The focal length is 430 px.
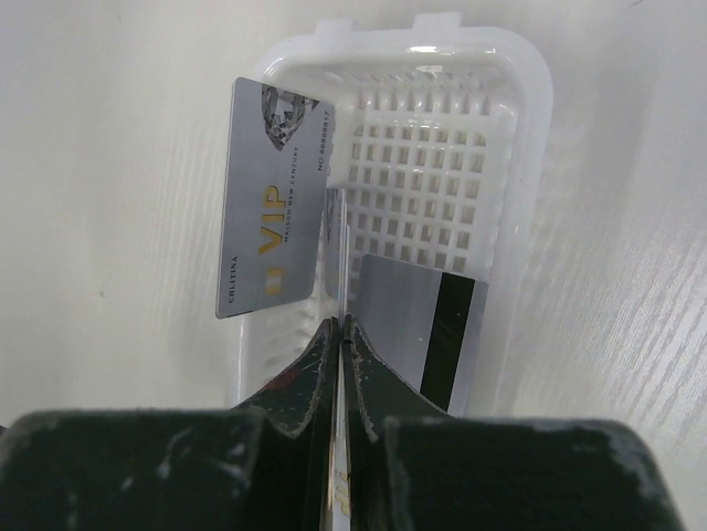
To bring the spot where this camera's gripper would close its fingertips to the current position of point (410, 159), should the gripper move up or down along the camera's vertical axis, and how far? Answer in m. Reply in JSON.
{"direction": "up", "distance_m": 0.065}

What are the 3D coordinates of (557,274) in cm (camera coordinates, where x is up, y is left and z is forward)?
(-0.2, -7.7, 16.2)

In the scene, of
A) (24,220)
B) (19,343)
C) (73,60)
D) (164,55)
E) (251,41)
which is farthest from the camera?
(19,343)

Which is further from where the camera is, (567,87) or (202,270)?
(202,270)

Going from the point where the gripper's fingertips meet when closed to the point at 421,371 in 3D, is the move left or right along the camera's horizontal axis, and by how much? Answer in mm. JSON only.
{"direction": "right", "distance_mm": 33}

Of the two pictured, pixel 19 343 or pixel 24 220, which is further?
pixel 19 343

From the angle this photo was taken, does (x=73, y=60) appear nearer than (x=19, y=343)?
Yes

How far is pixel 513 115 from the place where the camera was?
158 millimetres

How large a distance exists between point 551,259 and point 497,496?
148mm

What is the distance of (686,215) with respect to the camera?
0.14 m

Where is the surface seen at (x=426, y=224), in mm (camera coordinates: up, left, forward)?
(19, -30, 178)

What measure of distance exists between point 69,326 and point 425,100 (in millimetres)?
270

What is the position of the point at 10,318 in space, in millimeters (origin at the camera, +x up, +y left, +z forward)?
(-36, 250, 312)

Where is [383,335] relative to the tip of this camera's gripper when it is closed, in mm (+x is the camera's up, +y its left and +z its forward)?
(-8, -17, 38)

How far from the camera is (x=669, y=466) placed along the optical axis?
0.16 meters

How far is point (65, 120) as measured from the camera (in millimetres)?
256

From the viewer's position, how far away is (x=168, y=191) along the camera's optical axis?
0.763ft

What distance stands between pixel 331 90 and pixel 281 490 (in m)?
0.17

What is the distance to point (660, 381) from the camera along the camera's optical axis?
154mm

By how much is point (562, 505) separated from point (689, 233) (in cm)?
15.4

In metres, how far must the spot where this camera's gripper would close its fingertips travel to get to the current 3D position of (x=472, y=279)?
0.06

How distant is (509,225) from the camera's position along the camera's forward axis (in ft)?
0.54

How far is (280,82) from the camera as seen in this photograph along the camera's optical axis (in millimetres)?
168

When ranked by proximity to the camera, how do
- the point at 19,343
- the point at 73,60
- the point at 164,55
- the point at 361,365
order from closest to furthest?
the point at 361,365 < the point at 164,55 < the point at 73,60 < the point at 19,343

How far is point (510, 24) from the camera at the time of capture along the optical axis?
155 mm

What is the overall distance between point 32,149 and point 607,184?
0.32 metres
